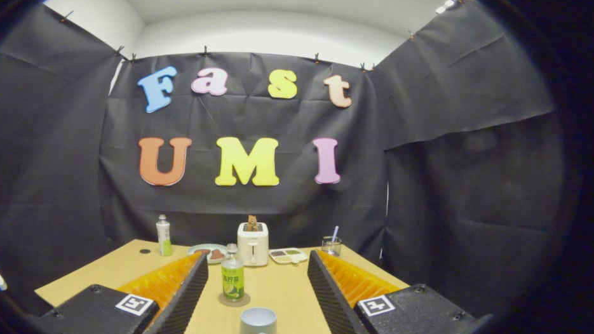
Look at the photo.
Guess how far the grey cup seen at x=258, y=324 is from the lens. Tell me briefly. 282 mm.
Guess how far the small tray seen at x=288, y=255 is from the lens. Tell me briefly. 827 mm.
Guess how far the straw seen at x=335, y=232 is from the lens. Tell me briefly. 918 mm.
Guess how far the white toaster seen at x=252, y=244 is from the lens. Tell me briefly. 712 mm.
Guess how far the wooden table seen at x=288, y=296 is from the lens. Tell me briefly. 486 mm.
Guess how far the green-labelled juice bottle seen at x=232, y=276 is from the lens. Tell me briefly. 451 mm.
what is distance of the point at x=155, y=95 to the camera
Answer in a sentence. I'd say 982 mm.
